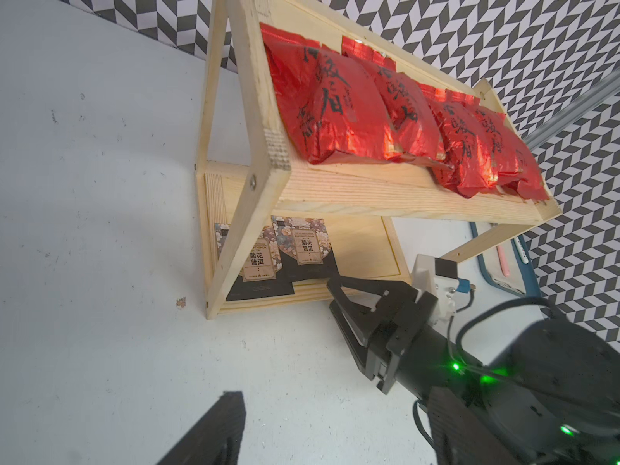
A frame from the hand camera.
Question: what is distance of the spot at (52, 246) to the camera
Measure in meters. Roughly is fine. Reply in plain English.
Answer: The spot at (52, 246) has a depth from the camera of 0.26 meters.

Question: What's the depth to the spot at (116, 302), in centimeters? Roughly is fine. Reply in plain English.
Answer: The camera is separated from the spot at (116, 302) by 26 centimeters.

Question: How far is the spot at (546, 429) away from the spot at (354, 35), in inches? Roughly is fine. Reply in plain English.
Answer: The real-world distance between the spot at (546, 429) and the spot at (354, 35) is approximately 12 inches.

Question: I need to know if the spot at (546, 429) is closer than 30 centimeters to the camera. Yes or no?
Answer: Yes

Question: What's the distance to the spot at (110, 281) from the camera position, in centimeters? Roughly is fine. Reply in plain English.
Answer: The distance between the lens and the spot at (110, 281) is 26 centimeters.

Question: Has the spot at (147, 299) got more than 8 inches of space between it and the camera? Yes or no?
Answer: Yes

